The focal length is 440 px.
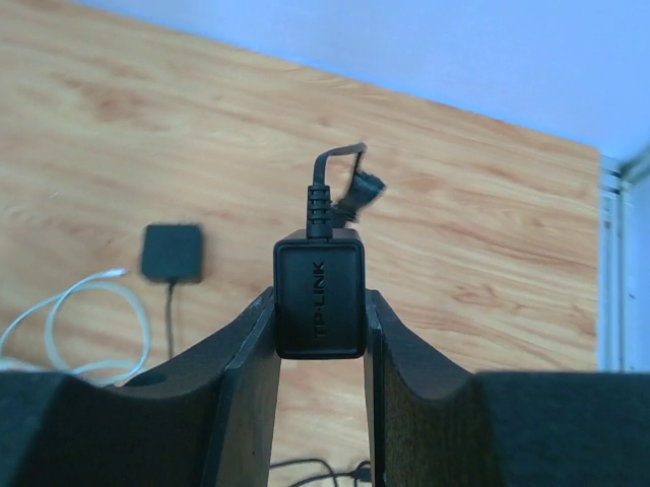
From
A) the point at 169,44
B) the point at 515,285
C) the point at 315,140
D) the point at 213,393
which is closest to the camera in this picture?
the point at 213,393

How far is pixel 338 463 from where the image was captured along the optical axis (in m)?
0.446

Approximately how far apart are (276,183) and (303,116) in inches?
4.37

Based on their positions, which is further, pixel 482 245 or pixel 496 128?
pixel 496 128

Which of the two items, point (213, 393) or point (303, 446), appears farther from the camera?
point (303, 446)

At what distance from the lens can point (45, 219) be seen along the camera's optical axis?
0.517 m

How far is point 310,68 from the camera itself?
0.633 m

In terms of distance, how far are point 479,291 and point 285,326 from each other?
449 millimetres

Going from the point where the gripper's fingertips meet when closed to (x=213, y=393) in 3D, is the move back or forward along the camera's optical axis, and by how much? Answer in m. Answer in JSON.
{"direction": "back", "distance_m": 0.081}

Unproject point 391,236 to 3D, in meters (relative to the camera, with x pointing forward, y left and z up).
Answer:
(0.544, -0.084, 0.008)

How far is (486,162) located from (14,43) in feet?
2.194

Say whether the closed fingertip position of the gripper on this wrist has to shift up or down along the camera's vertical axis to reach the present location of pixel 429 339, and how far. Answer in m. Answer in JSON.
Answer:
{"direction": "down", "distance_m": 0.092}

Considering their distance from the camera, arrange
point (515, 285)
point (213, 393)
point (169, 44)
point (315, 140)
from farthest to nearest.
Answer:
1. point (169, 44)
2. point (315, 140)
3. point (515, 285)
4. point (213, 393)

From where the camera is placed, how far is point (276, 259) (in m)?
0.125

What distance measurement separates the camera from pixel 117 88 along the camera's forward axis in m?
0.592

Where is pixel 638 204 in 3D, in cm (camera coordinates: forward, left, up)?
(61.9, -46.0, 5.7)

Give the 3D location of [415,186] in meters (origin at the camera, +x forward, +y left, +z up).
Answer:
(0.574, -0.121, 0.076)

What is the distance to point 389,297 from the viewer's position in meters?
0.515

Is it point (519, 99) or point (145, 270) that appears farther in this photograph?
point (519, 99)

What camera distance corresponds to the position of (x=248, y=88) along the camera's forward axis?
0.610m

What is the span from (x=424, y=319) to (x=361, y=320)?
404 millimetres

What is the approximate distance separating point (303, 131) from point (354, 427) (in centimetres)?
37.5

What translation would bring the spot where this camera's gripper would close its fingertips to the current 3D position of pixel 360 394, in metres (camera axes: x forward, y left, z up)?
(0.322, -0.039, -0.144)

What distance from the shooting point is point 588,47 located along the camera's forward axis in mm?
493

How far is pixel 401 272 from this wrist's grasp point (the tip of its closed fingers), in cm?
39.0

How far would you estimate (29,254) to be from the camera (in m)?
0.501

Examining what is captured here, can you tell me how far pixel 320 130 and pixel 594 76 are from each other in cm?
35.2
